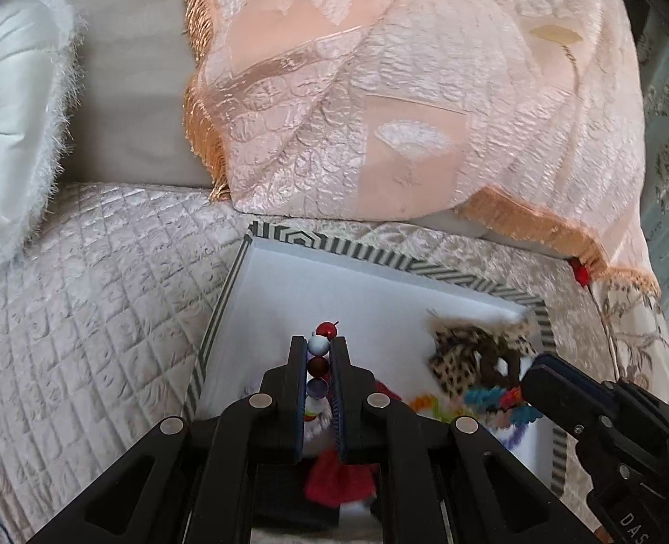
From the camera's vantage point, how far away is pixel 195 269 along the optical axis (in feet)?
0.789

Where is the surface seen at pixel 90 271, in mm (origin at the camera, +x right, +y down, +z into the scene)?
(-241, -2, 209)

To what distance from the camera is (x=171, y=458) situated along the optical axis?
0.052 meters

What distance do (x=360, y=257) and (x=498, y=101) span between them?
0.214 m

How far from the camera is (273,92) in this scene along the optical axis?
21.3 centimetres

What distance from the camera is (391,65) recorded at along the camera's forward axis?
21.4 cm

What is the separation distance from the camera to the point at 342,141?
260 mm

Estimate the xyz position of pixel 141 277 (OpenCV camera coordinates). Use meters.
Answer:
(-0.176, 0.004, 0.222)

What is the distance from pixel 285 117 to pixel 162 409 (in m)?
0.258

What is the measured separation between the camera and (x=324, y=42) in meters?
0.183

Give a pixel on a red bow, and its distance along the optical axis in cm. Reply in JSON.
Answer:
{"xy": [343, 479], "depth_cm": 14.2}

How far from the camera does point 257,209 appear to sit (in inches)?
11.56

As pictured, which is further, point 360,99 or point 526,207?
point 526,207

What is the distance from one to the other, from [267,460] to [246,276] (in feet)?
0.633

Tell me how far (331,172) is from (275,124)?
73 mm

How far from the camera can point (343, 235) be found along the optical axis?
30.6 cm

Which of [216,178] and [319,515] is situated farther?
[216,178]

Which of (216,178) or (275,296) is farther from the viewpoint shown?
(216,178)
